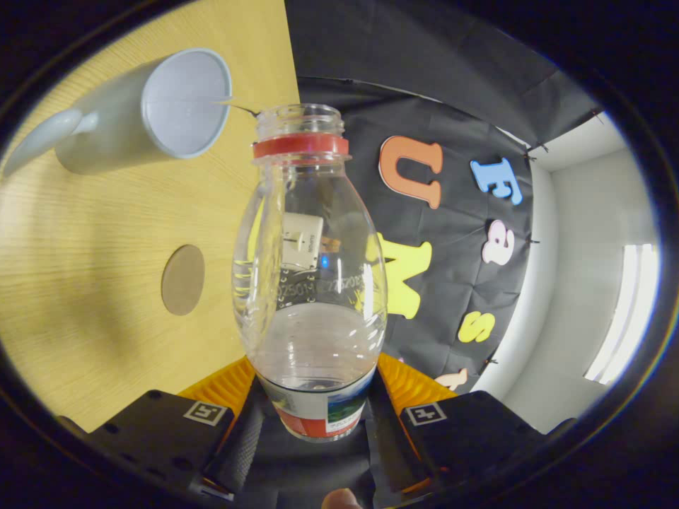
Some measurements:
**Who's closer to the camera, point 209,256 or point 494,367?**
point 209,256

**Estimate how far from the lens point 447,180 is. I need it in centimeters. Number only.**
89.4

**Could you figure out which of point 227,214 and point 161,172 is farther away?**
point 227,214

